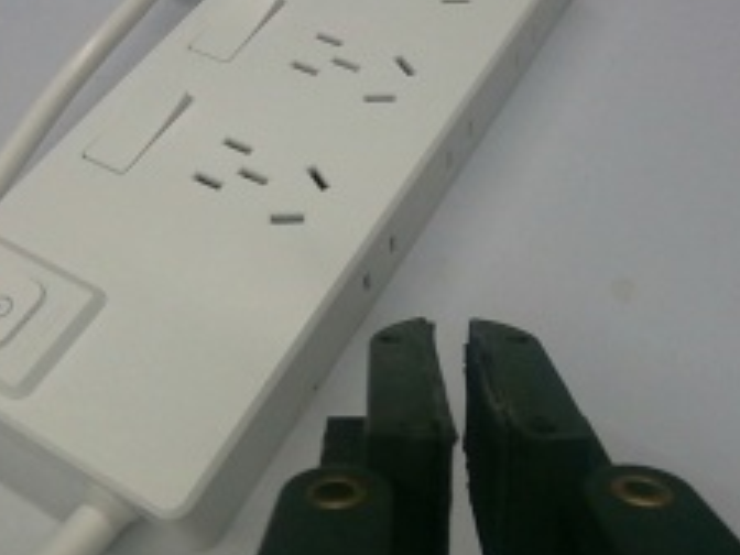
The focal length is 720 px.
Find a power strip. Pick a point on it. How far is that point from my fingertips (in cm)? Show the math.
Where the fingertips would meet: pixel (442, 378), depth ≈ 11.2 cm
Power strip: pixel (140, 308), depth ≈ 15.5 cm
Forward = object depth - fingertip depth = 15.5 - 11.2 = 4.3 cm
Right of the fingertips ≈ -6.2 cm
Down from the fingertips ≈ -1.2 cm
Distance = sqrt(forward^2 + right^2 + down^2) = sqrt(4.3^2 + (-6.2)^2 + (-1.2)^2) = 7.6 cm
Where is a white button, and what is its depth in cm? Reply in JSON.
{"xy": [4, 295], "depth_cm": 15.6}
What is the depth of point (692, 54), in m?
0.224
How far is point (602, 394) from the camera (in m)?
0.170
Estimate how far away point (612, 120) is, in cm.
21.2
